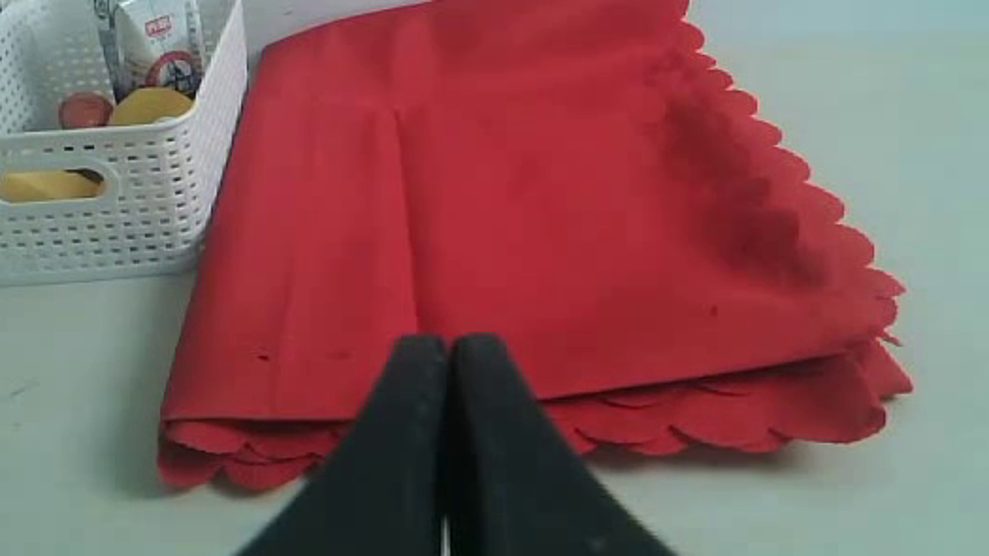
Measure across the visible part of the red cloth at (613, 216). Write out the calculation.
Real span ≈ 31.2 cm
Edges: (208, 247), (838, 199)
Span in the image = √((838 − 208)² + (247 − 199)²) = 632 px
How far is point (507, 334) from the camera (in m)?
0.405
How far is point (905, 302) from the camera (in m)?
0.428
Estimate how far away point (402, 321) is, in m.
0.416
